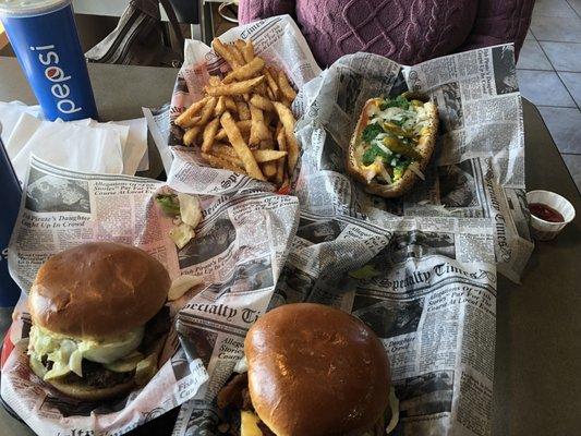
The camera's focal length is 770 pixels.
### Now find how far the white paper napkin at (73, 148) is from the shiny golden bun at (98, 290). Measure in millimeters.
228 mm.

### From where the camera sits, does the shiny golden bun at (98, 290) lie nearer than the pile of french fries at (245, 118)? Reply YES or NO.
YES.

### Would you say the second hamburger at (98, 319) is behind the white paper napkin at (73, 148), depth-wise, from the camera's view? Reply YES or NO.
NO.

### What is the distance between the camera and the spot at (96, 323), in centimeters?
58.1 cm.

